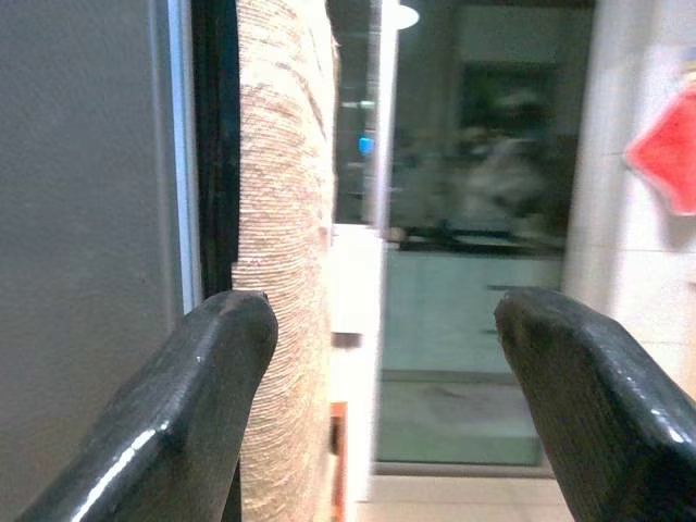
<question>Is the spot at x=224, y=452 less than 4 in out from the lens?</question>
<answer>Yes.</answer>
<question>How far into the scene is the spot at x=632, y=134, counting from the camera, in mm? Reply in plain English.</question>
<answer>The spot at x=632, y=134 sits 1020 mm from the camera.</answer>
